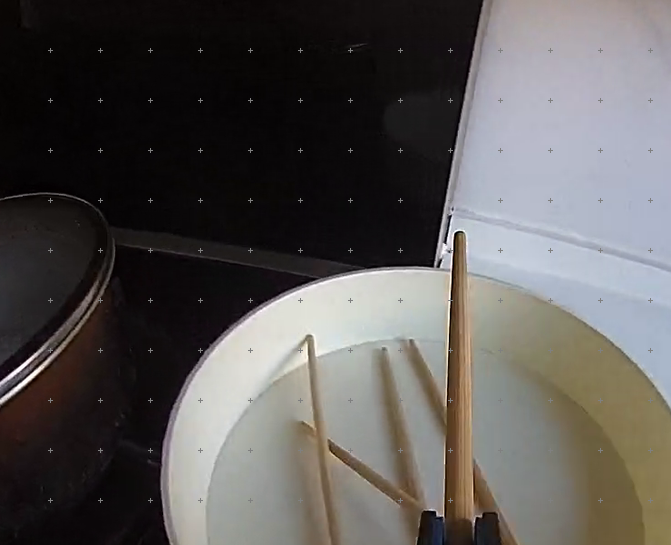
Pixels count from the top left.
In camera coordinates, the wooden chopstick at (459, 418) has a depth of 14.6 cm.
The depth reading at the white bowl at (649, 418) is 29.0 cm.
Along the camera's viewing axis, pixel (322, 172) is 45.2 cm out.
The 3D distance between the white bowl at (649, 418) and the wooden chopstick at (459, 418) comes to 21.7 cm.
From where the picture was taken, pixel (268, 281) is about 49.5 cm away.
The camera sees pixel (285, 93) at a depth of 42.3 cm.
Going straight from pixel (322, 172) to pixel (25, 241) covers 23.6 cm.
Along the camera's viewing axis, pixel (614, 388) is 32.0 cm out.
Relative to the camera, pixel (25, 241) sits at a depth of 30.9 cm.
